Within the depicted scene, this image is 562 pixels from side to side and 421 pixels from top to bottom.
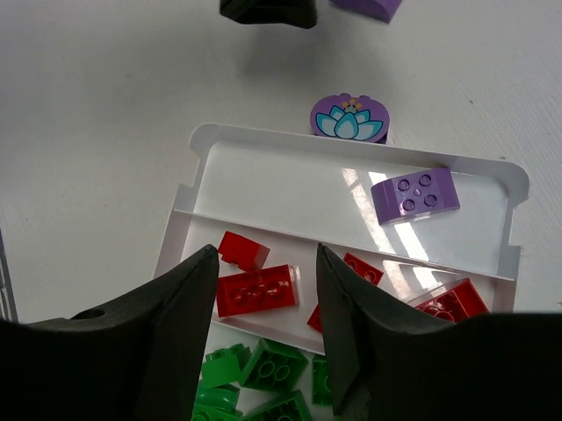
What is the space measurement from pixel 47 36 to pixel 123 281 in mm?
322

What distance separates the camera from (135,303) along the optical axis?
85 millimetres

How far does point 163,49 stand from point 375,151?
0.848 feet

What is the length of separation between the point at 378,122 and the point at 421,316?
21.9 centimetres

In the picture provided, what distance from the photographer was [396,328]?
6.4 cm

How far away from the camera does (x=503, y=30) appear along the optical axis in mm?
288

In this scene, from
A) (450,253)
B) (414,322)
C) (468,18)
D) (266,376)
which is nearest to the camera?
(414,322)

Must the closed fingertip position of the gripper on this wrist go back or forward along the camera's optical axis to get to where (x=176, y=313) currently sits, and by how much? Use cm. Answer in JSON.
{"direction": "back", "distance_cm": 5.8}

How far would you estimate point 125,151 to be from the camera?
0.358 m

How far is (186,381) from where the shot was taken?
10.3cm

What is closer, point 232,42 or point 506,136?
point 506,136

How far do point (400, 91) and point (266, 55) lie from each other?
135 millimetres

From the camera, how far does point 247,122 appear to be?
331mm

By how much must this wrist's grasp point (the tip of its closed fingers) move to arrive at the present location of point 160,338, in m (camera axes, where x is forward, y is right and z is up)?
(-0.070, -0.022, -0.012)

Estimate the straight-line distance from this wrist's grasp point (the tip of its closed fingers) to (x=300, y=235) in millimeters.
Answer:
144

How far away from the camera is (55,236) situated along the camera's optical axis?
1.184 feet

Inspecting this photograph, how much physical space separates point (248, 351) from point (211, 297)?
170 millimetres

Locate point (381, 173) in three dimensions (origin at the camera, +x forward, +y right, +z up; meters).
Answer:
(0.289, 0.084, 0.036)

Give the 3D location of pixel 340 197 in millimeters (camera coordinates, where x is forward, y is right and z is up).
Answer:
(294, 50, 15)

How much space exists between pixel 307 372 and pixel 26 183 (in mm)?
364

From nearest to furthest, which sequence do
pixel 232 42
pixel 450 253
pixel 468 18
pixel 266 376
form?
pixel 266 376 < pixel 450 253 < pixel 468 18 < pixel 232 42

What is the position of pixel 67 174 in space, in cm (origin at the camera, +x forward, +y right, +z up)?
(37.1, -23.3, 4.5)

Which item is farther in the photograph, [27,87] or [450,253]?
[27,87]

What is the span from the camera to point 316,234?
0.961 feet

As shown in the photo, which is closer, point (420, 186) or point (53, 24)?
point (420, 186)

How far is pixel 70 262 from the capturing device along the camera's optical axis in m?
0.351

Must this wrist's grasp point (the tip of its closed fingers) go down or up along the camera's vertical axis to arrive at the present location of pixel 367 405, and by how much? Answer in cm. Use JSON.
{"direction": "down", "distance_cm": 2.3}
